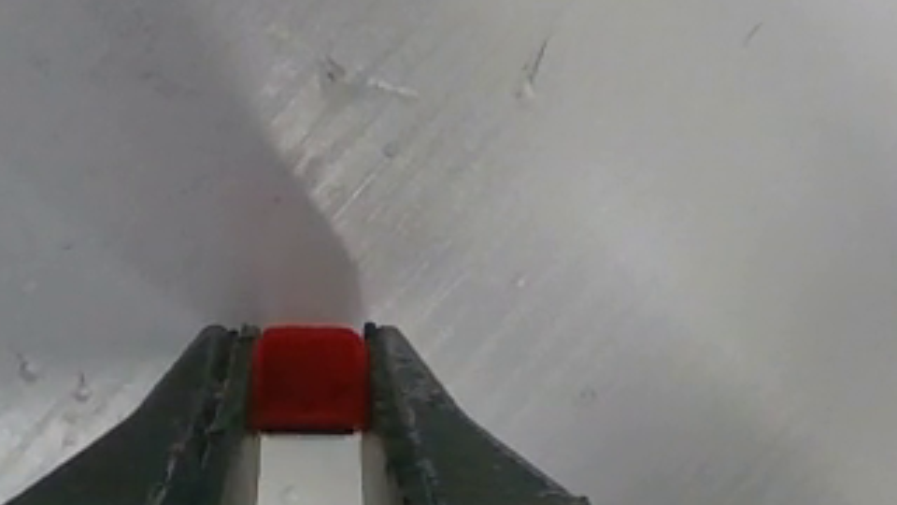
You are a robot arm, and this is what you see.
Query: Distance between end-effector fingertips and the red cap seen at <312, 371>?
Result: about 2.4 centimeters
